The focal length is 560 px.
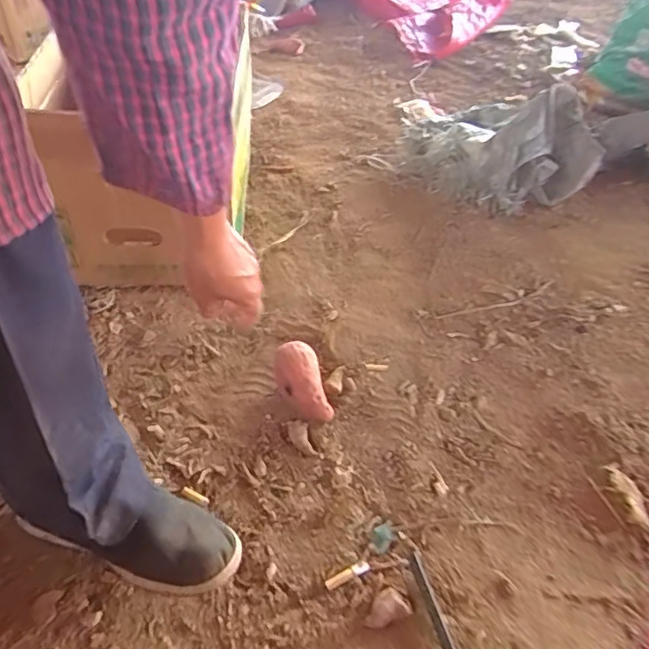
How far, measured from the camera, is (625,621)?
590 millimetres

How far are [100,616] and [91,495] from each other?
0.425ft

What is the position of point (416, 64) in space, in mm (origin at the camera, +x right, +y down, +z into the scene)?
(250, -703, 1525)

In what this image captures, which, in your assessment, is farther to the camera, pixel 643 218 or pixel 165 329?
pixel 643 218

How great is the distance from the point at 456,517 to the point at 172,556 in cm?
32.0

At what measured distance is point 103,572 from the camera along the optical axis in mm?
587

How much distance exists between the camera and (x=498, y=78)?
1.506 meters

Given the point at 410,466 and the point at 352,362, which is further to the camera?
the point at 352,362

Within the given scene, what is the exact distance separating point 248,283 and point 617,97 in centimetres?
112.9

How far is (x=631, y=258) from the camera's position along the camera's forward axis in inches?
39.86

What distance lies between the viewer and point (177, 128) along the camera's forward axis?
0.372 metres

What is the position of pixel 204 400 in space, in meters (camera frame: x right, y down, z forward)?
(-0.163, 0.103, 0.762)

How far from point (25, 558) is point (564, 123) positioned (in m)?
1.119

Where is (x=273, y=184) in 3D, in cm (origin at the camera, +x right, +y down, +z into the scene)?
(-9.9, -27.1, 109.0)

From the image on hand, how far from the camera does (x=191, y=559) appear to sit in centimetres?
53.4

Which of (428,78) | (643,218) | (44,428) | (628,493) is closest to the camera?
(44,428)

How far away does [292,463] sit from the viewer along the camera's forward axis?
69.7 cm

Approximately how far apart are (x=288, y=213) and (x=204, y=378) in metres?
0.391

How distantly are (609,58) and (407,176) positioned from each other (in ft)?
2.116

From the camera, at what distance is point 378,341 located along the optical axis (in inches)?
32.89

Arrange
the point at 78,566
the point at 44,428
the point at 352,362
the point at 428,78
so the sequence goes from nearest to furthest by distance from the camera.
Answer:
the point at 44,428, the point at 78,566, the point at 352,362, the point at 428,78

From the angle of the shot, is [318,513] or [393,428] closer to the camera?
[318,513]

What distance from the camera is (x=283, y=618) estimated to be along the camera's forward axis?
57.1 centimetres
